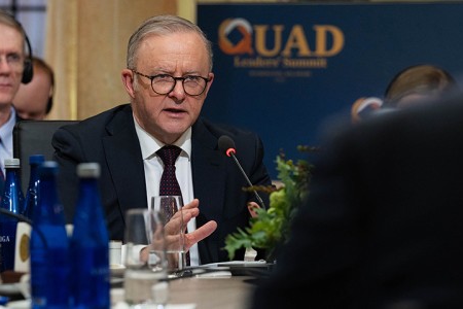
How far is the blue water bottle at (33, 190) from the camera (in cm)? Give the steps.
Edges: (37, 154), (29, 219)
True span across the line of sight: about 19.7 cm
Span in pixels = sqrt((37 - 29)^2 + (219 - 154)^2) = 65 px
Focal length: about 1730 px
Distance = focal length * true span / span in pixels = 1730 * 19.7 / 65 = 524.3 cm
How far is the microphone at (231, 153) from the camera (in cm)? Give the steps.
Edges: (225, 135), (260, 207)
True span across the line of sight: about 26.8 cm
Span in pixels = sqrt((260 - 225)^2 + (207 - 135)^2) = 80 px
Distance = focal length * true span / span in pixels = 1730 * 26.8 / 80 = 579.5 cm
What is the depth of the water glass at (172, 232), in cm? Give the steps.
Edges: (164, 195), (177, 270)
True span across the line of sight: about 21.0 cm
Span in pixels = sqrt((177 - 164)^2 + (270 - 195)^2) = 76 px
Distance = focal length * true span / span in pixels = 1730 * 21.0 / 76 = 478.0 cm
